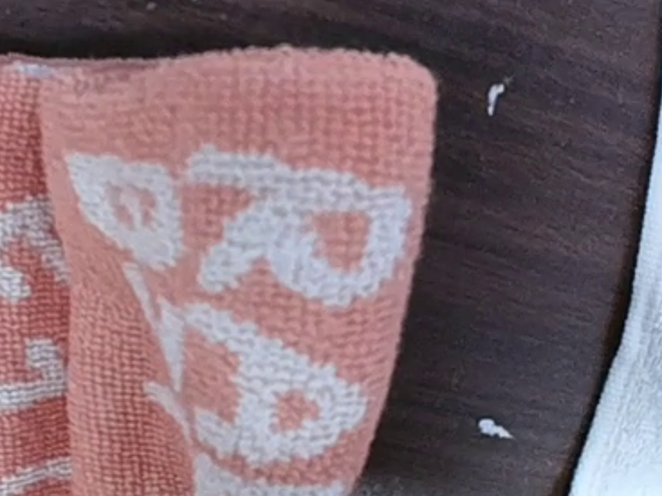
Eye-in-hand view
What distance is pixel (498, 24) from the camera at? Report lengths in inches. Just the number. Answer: 4.5
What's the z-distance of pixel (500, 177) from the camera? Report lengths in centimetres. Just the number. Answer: 11.8
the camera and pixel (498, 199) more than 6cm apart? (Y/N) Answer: Y
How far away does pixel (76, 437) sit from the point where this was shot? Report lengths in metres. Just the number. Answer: 0.091
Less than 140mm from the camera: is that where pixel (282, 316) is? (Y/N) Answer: Y
